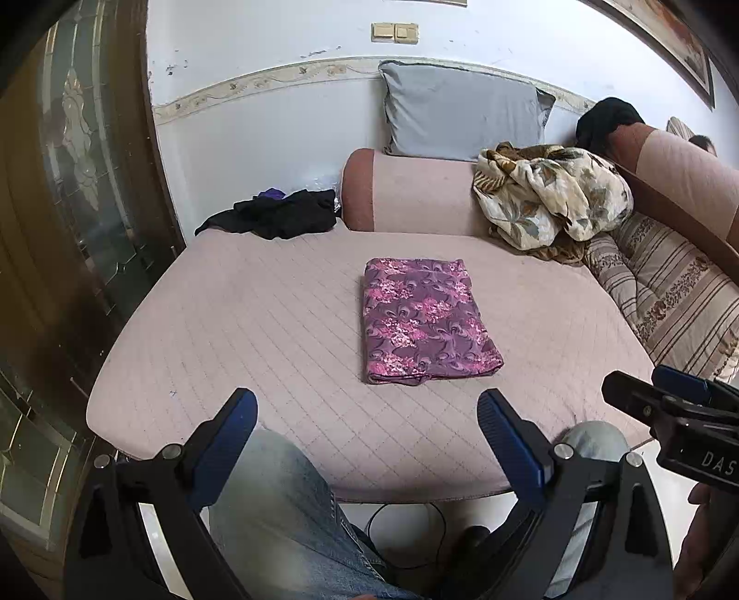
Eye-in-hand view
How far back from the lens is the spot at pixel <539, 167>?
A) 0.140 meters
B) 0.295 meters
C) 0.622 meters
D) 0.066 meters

C) 0.622 meters

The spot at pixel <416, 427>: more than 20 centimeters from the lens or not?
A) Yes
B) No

A) Yes

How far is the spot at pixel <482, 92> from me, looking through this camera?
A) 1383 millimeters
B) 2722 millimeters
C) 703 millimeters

C) 703 millimeters

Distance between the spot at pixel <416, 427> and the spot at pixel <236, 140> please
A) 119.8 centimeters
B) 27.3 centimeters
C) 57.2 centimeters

A) 119.8 centimeters

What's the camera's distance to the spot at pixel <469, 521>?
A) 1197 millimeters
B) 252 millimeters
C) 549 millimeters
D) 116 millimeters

C) 549 millimeters

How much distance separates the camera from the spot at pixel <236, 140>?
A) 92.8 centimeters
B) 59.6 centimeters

A) 92.8 centimeters

